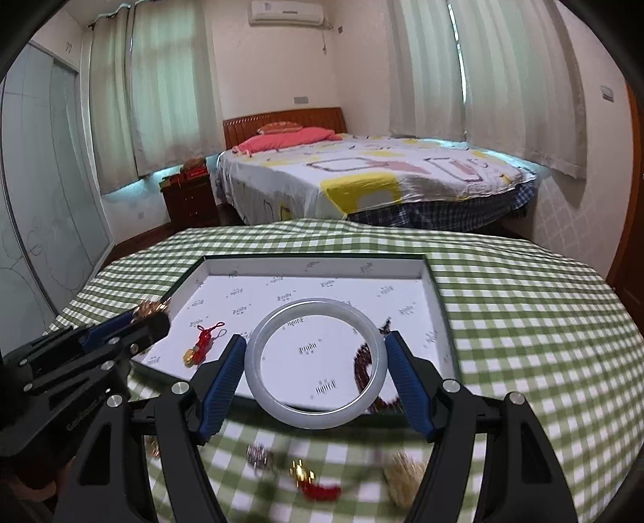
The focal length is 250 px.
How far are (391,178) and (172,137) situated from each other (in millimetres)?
2213

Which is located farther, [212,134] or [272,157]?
[212,134]

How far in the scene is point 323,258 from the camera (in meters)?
0.327

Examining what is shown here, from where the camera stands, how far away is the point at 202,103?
1.720 m

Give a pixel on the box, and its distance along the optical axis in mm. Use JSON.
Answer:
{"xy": [402, 290], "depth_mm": 294}

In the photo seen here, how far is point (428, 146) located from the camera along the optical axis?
1337 millimetres

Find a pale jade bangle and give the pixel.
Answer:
(278, 406)

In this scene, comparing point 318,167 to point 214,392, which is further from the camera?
point 318,167

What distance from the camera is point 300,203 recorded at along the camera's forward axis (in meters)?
0.624

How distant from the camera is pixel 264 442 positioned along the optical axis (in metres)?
0.160

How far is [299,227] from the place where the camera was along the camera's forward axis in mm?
509

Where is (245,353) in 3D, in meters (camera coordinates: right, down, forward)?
(-0.034, 0.038, 0.114)

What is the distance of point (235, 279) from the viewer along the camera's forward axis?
35.8 centimetres

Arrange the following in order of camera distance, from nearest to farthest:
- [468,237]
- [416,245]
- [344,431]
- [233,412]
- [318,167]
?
[344,431] < [233,412] < [416,245] < [468,237] < [318,167]

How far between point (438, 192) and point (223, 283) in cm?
66.3

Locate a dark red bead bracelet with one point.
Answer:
(360, 368)

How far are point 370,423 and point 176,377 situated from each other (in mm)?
163

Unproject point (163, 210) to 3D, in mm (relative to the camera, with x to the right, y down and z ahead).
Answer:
(-1533, -665, 2104)

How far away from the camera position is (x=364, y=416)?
147mm

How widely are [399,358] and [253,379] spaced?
0.216 ft
